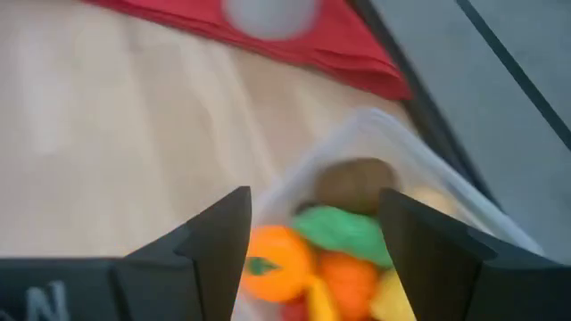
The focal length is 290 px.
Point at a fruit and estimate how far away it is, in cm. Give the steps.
Position in the image: (278, 266)
Endpoints: (273, 301), (286, 228)
Size in the image = √((286 - 273)² + (301 - 228)²) = 74 px
Actual size ≈ 4.8 cm
Distance = focal length · actual size / size in the image = 290 · 4.8 / 74 = 18.8 cm
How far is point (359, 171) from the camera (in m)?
0.21
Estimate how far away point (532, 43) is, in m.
1.43
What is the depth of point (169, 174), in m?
0.25
